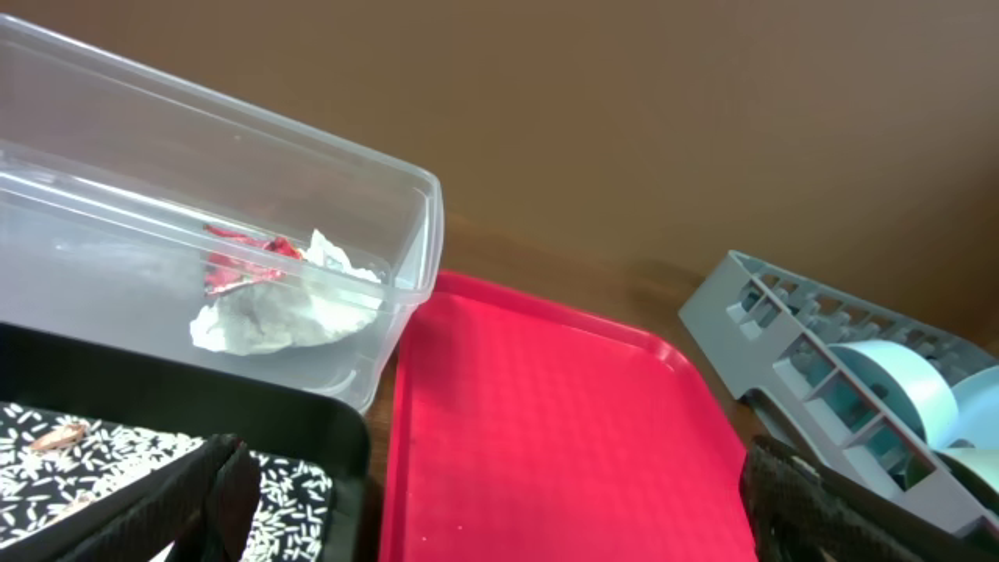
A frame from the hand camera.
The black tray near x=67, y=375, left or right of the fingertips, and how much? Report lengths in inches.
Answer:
left 7.9 in
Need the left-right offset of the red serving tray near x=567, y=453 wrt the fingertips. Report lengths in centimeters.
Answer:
right 4.7 cm
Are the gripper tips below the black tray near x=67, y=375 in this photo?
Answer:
yes
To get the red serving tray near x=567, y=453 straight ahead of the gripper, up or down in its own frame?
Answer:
down
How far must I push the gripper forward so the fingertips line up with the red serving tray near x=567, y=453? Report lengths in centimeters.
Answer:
19.4 cm
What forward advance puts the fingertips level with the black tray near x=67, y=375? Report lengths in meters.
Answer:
0.119 m
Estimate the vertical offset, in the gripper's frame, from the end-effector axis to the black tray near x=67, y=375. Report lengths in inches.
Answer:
down 2.7 in
